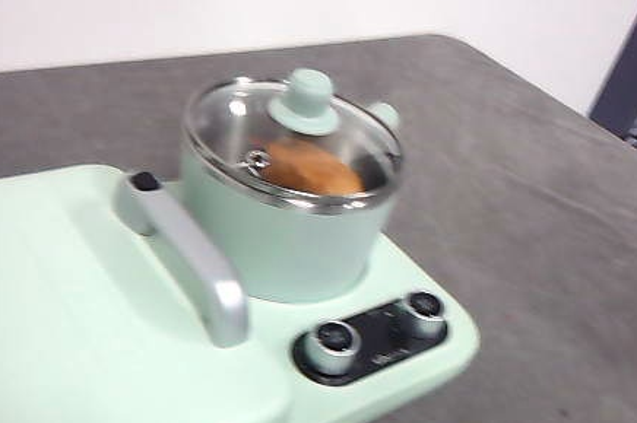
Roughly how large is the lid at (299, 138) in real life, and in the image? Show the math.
Actual span: about 15.6 cm
Endpoints: (184, 120), (401, 154)
Span in the image = sqrt((401 - 184)^2 + (154 - 120)^2) = 220 px
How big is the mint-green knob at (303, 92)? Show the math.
Actual span: about 4.4 cm
Endpoints: (303, 69), (303, 133)
Span in the image = 133 - 69 = 64 px
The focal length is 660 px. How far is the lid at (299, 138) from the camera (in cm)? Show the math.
Distance = focal length * actual span / span in the image = 660 * 15.6 / 220 = 46.8 cm
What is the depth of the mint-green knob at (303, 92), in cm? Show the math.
Distance = focal length * actual span / span in the image = 660 * 4.4 / 64 = 45.4 cm
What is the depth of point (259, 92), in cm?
49.5
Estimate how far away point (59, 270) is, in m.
0.401
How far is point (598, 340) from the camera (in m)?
0.605
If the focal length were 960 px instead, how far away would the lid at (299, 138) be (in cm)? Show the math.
Distance = focal length * actual span / span in the image = 960 * 15.6 / 220 = 68.1 cm
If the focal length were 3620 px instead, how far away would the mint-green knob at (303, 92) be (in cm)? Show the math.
Distance = focal length * actual span / span in the image = 3620 * 4.4 / 64 = 248.9 cm
